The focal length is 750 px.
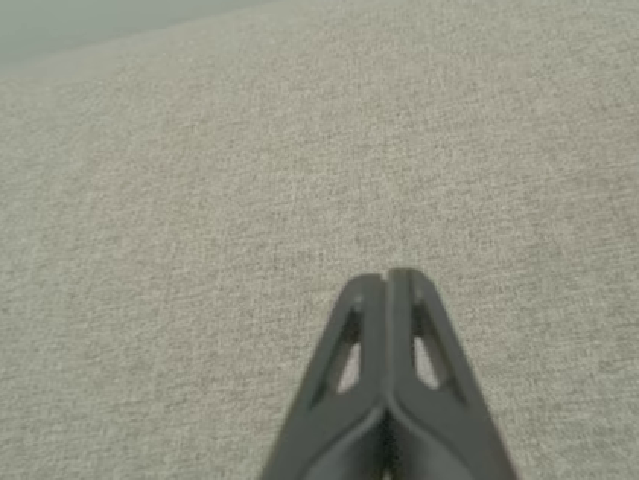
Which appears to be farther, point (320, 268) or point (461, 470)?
point (320, 268)

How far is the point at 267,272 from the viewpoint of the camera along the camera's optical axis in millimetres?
238

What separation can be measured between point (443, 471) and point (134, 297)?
0.190 metres

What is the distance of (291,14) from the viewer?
1.308 ft

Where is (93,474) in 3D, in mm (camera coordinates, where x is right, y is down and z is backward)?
(-59, 62, -203)

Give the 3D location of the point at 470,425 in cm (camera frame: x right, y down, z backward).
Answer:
(1.6, 1.9, -7.5)

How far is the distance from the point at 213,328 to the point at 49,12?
24.66 inches

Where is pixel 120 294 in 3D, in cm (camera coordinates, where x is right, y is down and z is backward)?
(-6.4, 1.8, -24.9)

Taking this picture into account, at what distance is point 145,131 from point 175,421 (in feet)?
0.514

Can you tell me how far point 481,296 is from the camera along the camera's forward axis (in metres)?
0.208

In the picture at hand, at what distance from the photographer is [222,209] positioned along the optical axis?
268 mm

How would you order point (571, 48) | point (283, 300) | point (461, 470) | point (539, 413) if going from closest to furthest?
point (461, 470) → point (539, 413) → point (283, 300) → point (571, 48)

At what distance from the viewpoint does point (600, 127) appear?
0.246 meters

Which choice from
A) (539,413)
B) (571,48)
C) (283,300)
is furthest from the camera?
(571,48)

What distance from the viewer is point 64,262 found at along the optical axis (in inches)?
10.66

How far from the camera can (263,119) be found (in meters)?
0.306

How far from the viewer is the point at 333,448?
75 mm

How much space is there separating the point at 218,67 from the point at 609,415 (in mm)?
251

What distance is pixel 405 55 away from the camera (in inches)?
12.50

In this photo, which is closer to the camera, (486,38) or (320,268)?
(320,268)

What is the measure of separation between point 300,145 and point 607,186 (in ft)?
0.374

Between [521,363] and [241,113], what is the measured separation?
17.3 cm
